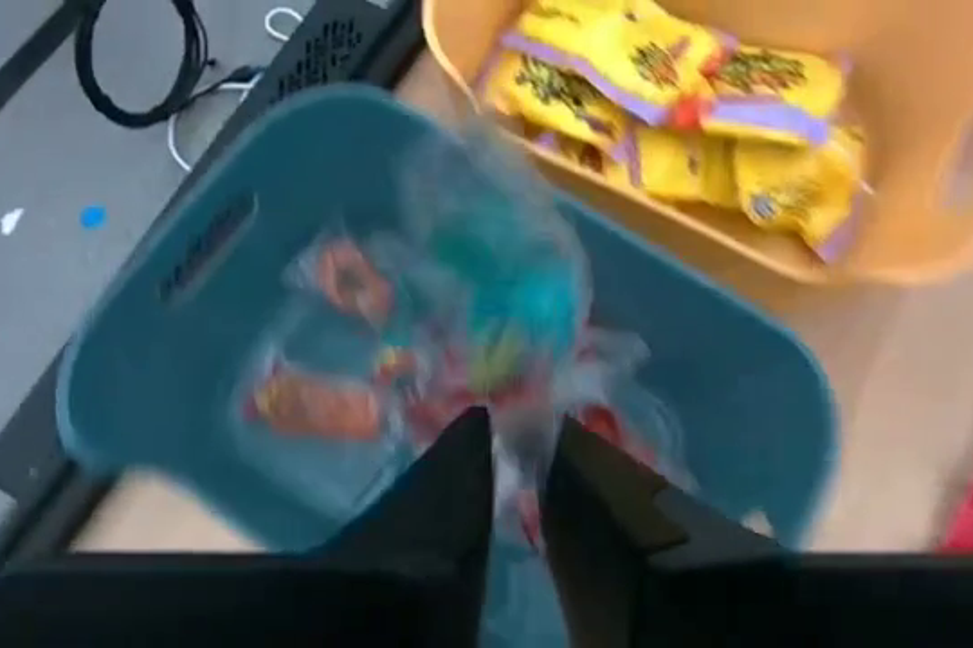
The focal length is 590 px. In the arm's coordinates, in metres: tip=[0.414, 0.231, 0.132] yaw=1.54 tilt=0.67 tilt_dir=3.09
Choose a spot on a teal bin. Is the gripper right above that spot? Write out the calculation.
Teal bin: at (161, 351)
Where the gripper would land: (495, 480)
Gap right in the picture: about -0.111 m
Gap up in the picture: about 0.038 m
Picture right, in the arm's axes = (cos(yaw), sin(yaw)) = (cos(1.54), sin(1.54)) = (0.031, 1.000)
Picture up, in the arm's axes = (-sin(yaw), cos(yaw)) = (-1.000, 0.031)
Move = gap right * picture right + gap up * picture up = -0.111 * (0.031, 1.000) + 0.038 * (-1.000, 0.031) = (-0.041, -0.110) m
Goal = tip + move = (0.414, 0.231) + (-0.041, -0.110) = (0.373, 0.121) m
Length of the move = sqrt((-0.041)^2 + (-0.110)^2) = 0.117 m
Lined up (within 0.02 m)? 0.117 >= 0.02, so no
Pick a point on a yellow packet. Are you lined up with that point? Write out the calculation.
Yellow packet: at (777, 87)
Where the gripper would land: (495, 480)
Gap right in the picture: about 0.120 m
Gap up in the picture: about 0.157 m
Picture right, in the arm's axes = (cos(yaw), sin(yaw)) = (cos(1.54), sin(1.54)) = (0.031, 1.000)
Picture up, in the arm's axes = (-sin(yaw), cos(yaw)) = (-1.000, 0.031)
Move = gap right * picture right + gap up * picture up = 0.120 * (0.031, 1.000) + 0.157 * (-1.000, 0.031) = (-0.153, 0.125) m
Goal = tip + move = (0.414, 0.231) + (-0.153, 0.125) = (0.261, 0.356) m
Length of the move = sqrt((-0.153)^2 + 0.125^2) = 0.198 m
Lined up (within 0.02 m)? 0.198 >= 0.02, so no
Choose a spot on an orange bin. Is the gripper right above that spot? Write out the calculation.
Orange bin: at (945, 53)
Where the gripper would land: (495, 480)
Gap right in the picture: about 0.181 m
Gap up in the picture: about 0.161 m
Picture right, in the arm's axes = (cos(yaw), sin(yaw)) = (cos(1.54), sin(1.54)) = (0.031, 1.000)
Picture up, in the arm's axes = (-sin(yaw), cos(yaw)) = (-1.000, 0.031)
Move = gap right * picture right + gap up * picture up = 0.181 * (0.031, 1.000) + 0.161 * (-1.000, 0.031) = (-0.155, 0.186) m
Goal = tip + move = (0.414, 0.231) + (-0.155, 0.186) = (0.259, 0.417) m
Length of the move = sqrt((-0.155)^2 + 0.186^2) = 0.242 m
Lined up (within 0.02 m)? 0.242 >= 0.02, so no
